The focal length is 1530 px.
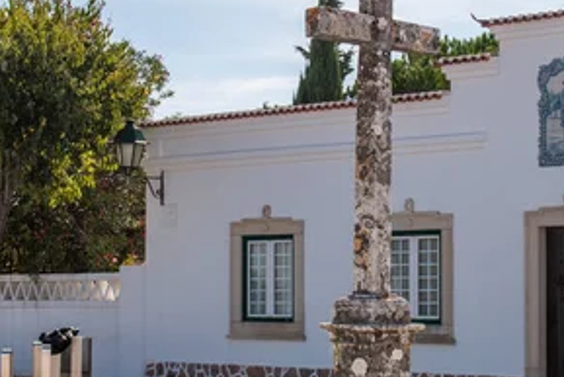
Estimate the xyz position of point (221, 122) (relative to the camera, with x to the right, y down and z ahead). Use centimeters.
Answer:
(-77, -85, 1970)

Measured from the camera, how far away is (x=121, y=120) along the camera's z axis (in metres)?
18.9

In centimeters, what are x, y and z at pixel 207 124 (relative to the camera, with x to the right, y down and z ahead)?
(-95, -83, 1986)

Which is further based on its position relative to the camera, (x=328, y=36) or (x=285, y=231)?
(x=285, y=231)

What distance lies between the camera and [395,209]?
59.0ft

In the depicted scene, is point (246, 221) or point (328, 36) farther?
point (246, 221)

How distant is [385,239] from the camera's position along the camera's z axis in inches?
349

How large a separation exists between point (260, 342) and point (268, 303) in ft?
1.66

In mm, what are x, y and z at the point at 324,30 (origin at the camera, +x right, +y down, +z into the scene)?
(247, -908, 8825)

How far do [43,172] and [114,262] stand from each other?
6684 mm

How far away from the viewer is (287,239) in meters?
19.1

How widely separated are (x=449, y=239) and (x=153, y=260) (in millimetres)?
4609

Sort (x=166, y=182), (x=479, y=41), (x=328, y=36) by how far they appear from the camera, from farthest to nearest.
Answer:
(x=479, y=41)
(x=166, y=182)
(x=328, y=36)

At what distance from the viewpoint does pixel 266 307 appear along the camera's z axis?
1930 centimetres

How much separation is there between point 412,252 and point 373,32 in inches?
356

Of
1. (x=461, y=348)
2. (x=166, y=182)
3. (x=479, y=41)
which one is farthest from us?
(x=479, y=41)

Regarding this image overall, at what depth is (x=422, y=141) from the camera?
17.8 metres

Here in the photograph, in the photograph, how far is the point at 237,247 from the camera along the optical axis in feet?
64.2

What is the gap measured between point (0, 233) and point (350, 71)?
17.7m

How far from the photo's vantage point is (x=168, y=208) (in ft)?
66.8

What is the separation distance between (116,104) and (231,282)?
273 cm

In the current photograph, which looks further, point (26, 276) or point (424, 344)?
point (26, 276)

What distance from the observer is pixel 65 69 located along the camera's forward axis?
18.1 metres
